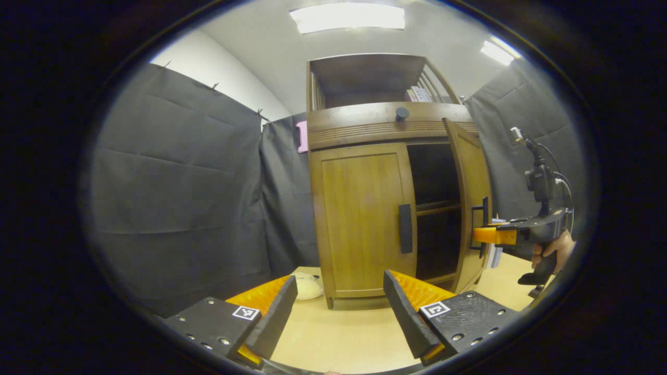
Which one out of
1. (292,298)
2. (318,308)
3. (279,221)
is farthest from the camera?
(279,221)

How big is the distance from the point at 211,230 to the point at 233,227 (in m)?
0.180

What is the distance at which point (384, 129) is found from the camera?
16.76 inches

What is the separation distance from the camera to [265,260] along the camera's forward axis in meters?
1.109

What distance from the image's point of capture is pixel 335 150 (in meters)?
0.452

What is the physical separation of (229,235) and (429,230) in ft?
3.634

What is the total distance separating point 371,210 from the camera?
42.3 cm

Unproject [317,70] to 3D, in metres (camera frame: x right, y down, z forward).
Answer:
(-0.086, -0.744, 0.680)

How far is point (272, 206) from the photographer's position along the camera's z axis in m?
1.296

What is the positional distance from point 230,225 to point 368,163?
94.7 centimetres

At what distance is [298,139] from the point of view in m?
1.425

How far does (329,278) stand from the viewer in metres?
0.432

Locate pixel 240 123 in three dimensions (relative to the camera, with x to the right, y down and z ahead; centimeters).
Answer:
(-77.8, -64.4, 114.4)

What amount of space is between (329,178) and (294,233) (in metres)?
0.941

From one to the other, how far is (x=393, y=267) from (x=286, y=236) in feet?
3.325

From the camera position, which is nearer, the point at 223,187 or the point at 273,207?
the point at 223,187

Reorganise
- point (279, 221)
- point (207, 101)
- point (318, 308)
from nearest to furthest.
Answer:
point (318, 308)
point (207, 101)
point (279, 221)

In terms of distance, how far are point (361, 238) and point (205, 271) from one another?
875 mm

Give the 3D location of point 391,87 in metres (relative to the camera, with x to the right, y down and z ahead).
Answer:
(0.351, -0.707, 0.780)

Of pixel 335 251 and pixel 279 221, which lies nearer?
pixel 335 251

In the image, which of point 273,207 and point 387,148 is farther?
point 273,207

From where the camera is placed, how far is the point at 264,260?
3.621 ft

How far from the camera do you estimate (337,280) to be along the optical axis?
1.399 ft
